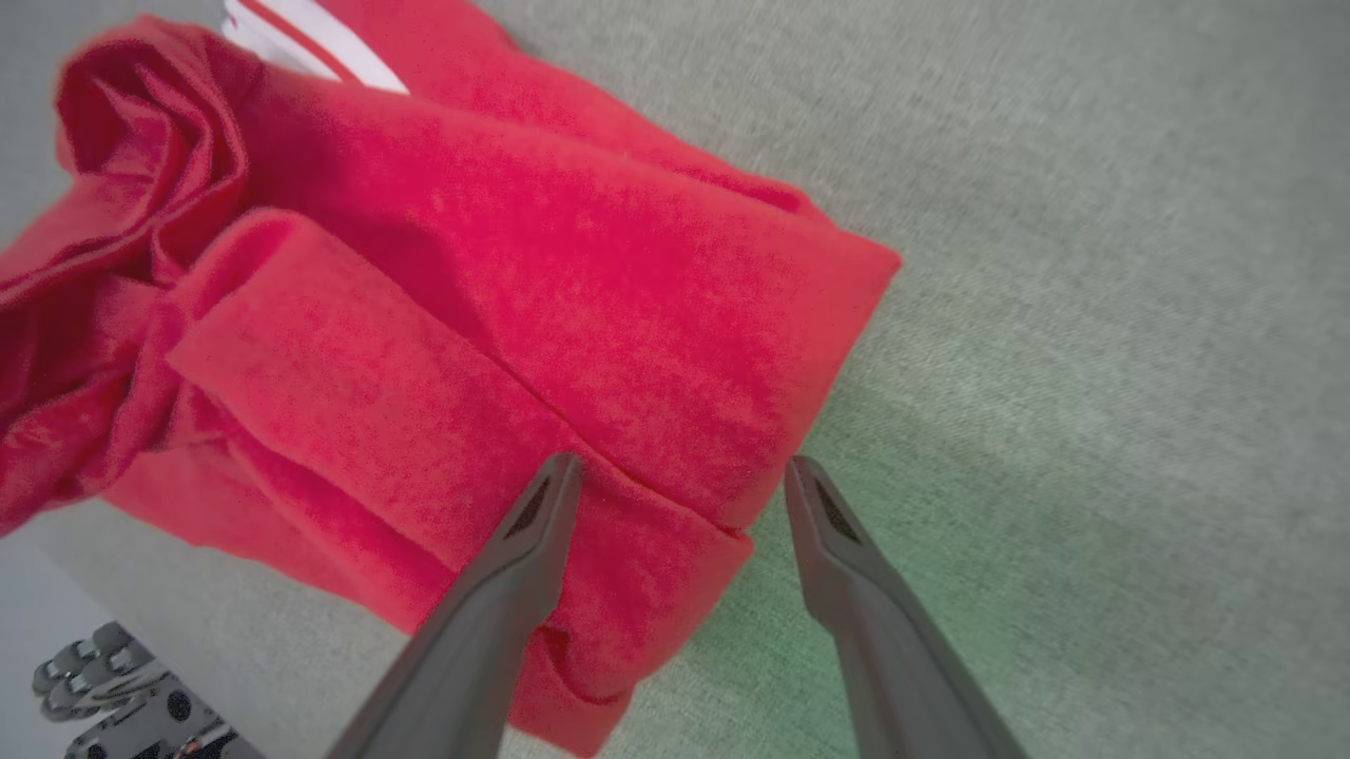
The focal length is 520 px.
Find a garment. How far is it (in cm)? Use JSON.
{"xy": [363, 291], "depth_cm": 11.5}
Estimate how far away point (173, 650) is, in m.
0.171
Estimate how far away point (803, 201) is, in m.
0.124
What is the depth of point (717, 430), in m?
0.122
